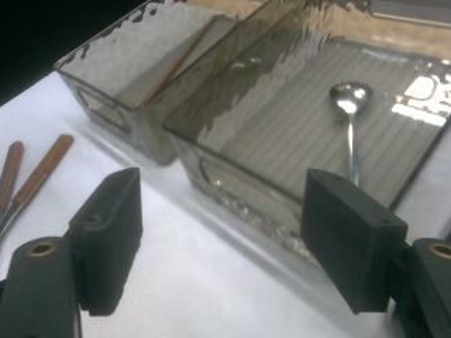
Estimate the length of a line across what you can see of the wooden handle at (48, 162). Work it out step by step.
Physical span: about 9.4 cm
Edges: (19, 203), (69, 135)
Span in pixels = sqrt((69 - 19)^2 + (203 - 135)^2) = 84 px
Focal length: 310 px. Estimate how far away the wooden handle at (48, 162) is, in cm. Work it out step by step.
Depth = focal length * physical span / span in pixels = 310 * 9.4 / 84 = 34.7 cm
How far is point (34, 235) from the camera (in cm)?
28.9
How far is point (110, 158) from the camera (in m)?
0.329
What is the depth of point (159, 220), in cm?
26.7
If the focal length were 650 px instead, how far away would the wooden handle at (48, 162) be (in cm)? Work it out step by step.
Depth = focal length * physical span / span in pixels = 650 * 9.4 / 84 = 72.7 cm
